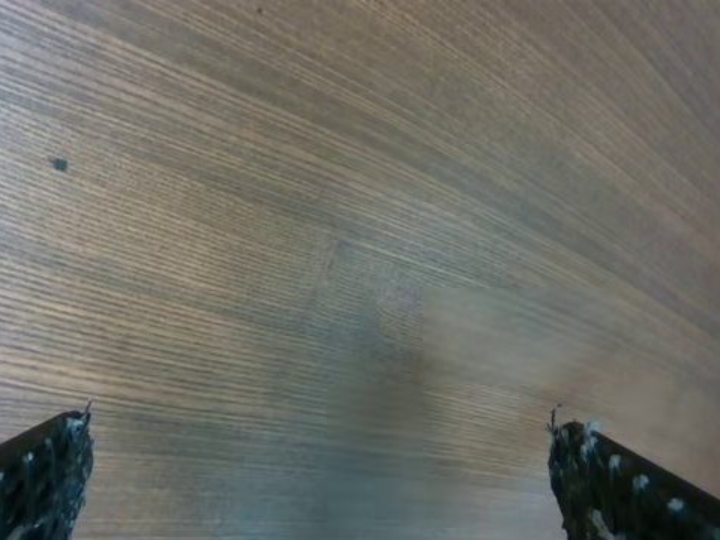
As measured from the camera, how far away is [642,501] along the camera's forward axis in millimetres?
74

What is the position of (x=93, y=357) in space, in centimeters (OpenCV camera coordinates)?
(-10.7, 3.5, 18.8)

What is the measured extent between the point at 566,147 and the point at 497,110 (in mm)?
63

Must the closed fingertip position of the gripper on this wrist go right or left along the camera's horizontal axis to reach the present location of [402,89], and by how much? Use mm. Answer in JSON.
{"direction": "right", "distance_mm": 28}

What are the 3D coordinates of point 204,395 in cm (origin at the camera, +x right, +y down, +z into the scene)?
(-7.0, 5.7, 21.6)

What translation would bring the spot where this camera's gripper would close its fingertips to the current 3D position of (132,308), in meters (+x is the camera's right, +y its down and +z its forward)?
(-0.086, -0.018, 0.098)

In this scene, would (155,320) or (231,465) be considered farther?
(231,465)

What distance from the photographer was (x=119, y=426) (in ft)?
0.651

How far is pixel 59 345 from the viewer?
0.181 meters

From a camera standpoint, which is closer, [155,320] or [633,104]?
[155,320]

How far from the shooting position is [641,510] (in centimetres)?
7.4

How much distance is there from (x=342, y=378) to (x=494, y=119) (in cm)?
16.4

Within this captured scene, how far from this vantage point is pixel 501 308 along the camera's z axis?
30.4 centimetres

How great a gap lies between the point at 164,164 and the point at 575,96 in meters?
0.245

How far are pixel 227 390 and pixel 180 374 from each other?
0.024 metres

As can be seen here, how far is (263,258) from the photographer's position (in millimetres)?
218

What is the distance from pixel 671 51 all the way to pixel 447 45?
19.6 cm

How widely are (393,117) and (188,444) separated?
18.2 cm

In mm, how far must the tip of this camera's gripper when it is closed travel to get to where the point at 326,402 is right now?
160

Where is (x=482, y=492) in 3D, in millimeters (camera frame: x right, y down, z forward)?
(81, 149, 328)

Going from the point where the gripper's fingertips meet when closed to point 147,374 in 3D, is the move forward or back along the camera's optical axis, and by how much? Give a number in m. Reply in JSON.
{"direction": "forward", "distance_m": 0.106}

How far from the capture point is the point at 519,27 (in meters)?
0.270

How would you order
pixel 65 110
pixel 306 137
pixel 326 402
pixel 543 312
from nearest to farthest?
1. pixel 65 110
2. pixel 306 137
3. pixel 326 402
4. pixel 543 312

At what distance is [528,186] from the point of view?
297 mm

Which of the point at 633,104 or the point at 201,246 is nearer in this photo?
the point at 201,246

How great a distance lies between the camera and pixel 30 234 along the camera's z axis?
170 millimetres

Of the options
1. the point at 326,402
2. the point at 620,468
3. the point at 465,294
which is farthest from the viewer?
the point at 465,294
